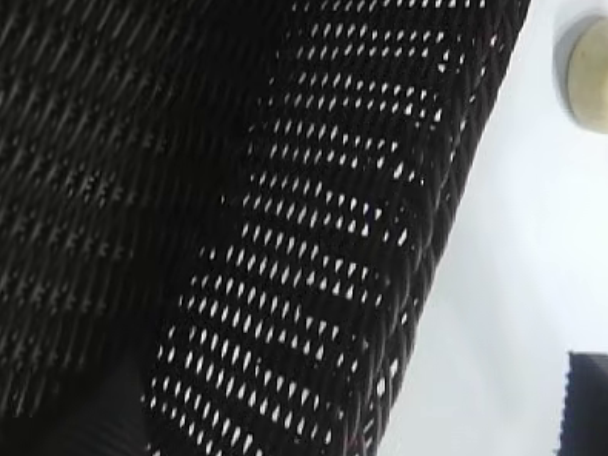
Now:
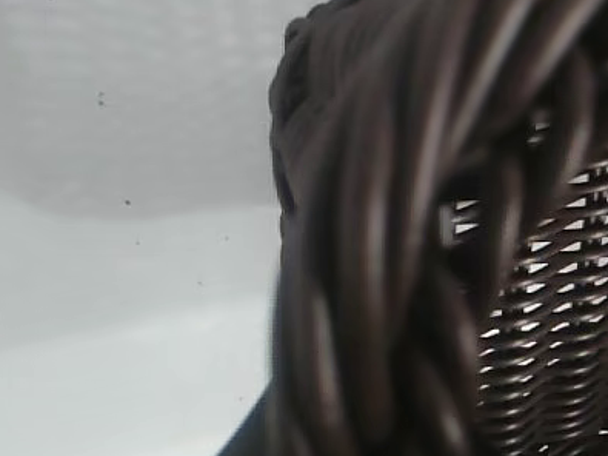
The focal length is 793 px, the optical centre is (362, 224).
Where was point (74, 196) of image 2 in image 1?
out of view
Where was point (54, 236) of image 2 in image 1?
out of view
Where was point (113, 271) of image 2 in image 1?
out of view
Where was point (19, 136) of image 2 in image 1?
out of view
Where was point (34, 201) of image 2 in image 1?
out of view
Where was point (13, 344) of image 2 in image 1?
out of view
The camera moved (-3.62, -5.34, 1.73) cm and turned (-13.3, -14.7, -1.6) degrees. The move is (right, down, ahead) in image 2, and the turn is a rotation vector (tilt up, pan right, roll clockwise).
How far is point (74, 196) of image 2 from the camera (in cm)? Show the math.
Match in image 1: out of view, so can't triangulate
Depth by eye ≈ 23.3 cm
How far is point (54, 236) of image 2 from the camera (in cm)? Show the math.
Match in image 1: out of view, so can't triangulate
Depth by eye ≈ 23.5 cm
